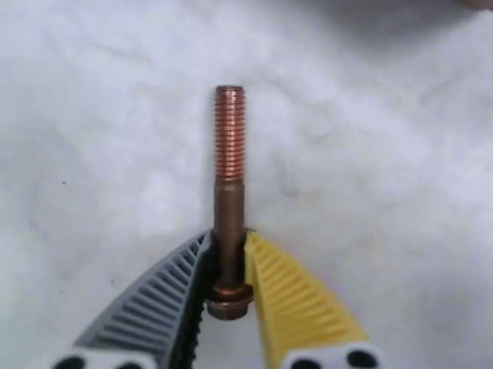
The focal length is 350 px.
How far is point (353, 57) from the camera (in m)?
0.119
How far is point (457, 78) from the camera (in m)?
0.120
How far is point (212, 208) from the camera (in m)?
0.139
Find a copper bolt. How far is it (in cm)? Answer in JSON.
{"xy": [229, 299], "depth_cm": 12.5}
